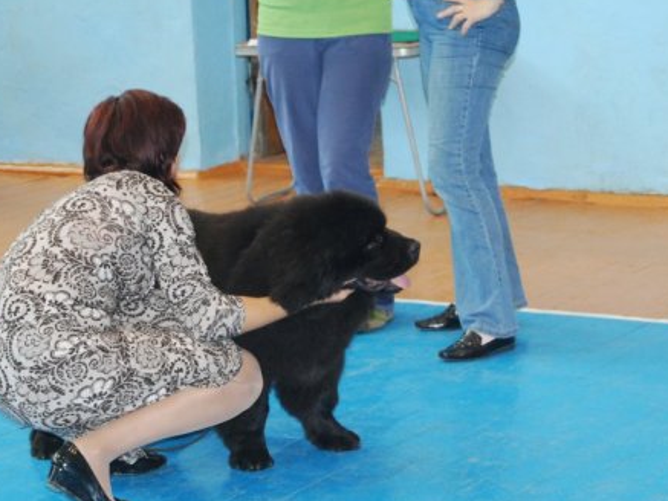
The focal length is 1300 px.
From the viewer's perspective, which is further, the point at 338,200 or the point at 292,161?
the point at 292,161

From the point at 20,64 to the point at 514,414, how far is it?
5.08 metres

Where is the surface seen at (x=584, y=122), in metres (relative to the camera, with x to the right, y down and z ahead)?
(1.21, -0.61, 6.25)

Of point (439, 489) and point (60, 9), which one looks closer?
point (439, 489)

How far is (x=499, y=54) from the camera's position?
12.3 feet

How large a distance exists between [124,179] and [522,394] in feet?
4.46

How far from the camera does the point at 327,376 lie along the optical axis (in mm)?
3094

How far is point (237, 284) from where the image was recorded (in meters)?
2.93

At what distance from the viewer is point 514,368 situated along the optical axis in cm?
379

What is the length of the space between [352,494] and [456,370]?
93 cm

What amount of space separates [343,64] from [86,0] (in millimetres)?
3754

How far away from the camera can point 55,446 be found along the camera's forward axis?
10.5ft

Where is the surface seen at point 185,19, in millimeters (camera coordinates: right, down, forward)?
(-816, -1274, 7144)

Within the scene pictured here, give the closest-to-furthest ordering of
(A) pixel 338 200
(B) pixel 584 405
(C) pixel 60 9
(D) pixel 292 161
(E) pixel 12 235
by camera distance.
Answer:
(A) pixel 338 200
(B) pixel 584 405
(D) pixel 292 161
(E) pixel 12 235
(C) pixel 60 9

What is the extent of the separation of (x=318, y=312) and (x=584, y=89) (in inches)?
141

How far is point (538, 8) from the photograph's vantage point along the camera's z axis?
6.22 m

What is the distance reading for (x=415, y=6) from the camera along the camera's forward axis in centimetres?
381

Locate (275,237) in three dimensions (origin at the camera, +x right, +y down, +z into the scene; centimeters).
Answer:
(-13, -3, 287)

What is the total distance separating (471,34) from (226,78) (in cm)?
390

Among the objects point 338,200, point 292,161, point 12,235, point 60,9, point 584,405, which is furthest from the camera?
point 60,9

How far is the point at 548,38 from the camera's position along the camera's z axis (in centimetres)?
623

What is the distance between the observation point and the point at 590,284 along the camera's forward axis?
4732mm

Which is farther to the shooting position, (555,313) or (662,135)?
(662,135)
